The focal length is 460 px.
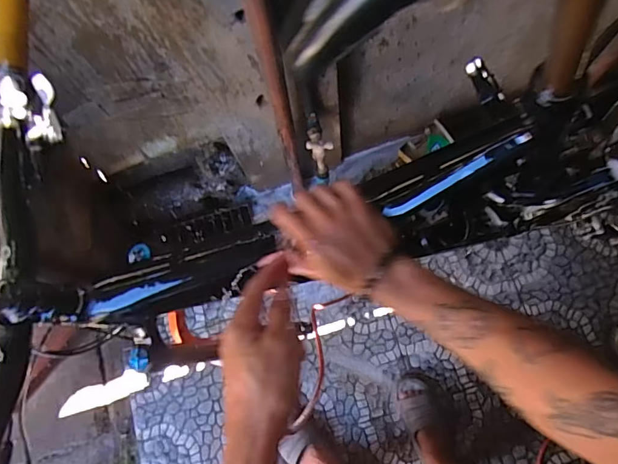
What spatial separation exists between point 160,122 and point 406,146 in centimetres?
71.8

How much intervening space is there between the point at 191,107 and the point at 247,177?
304 millimetres

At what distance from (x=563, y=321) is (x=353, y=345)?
2.114 ft

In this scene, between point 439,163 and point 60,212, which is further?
point 60,212

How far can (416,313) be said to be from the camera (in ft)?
1.409

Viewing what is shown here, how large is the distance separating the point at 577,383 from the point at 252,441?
24.2 cm

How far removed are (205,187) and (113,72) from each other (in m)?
0.476

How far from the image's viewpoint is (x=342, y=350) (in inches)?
54.24

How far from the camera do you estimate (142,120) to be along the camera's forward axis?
1086 mm

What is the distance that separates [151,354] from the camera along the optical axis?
663mm

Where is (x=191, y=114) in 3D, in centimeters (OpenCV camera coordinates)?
(-27.7, -28.0, 111.3)

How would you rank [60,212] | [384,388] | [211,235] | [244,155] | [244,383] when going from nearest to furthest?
[244,383]
[211,235]
[60,212]
[244,155]
[384,388]

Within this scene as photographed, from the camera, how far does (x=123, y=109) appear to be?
102.5cm

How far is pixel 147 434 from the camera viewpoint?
1.368 m

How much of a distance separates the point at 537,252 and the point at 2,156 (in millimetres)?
1375

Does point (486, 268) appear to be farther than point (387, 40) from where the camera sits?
Yes

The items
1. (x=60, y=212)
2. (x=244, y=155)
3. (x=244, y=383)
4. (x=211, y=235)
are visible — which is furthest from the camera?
(x=244, y=155)

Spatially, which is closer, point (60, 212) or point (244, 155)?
point (60, 212)

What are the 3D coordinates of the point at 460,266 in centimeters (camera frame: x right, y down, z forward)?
(47.6, 10.7, 139.9)

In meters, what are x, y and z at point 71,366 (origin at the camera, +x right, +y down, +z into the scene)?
(-0.720, 0.409, 1.449)

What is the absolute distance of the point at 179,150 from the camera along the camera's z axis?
1.226 metres

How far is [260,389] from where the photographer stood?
359 mm

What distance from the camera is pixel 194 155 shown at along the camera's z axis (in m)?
1.262
